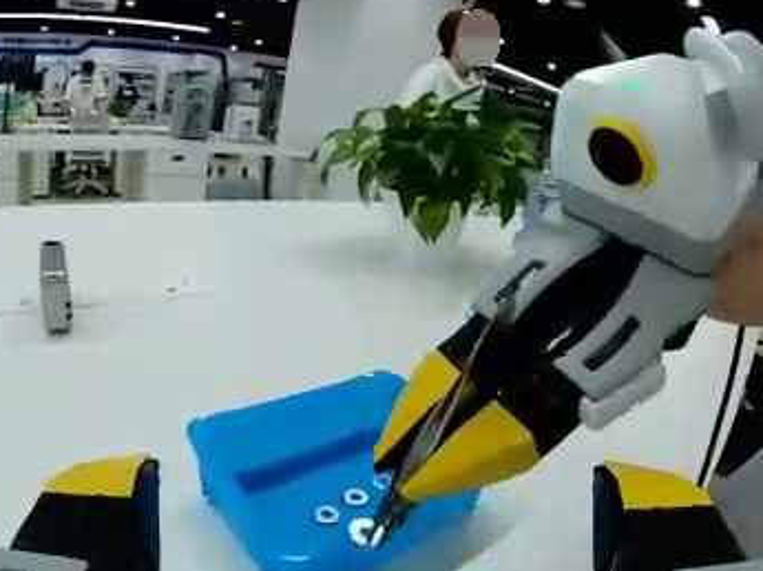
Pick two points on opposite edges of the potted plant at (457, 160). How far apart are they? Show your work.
Physical size ≈ 32.7 cm
Opposite edges: (359, 189), (533, 138)
Size in the image = √((533 - 359)² + (189 - 138)²) = 181 px
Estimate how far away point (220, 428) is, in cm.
25.2
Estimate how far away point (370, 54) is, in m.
2.97
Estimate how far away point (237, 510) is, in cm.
19.0
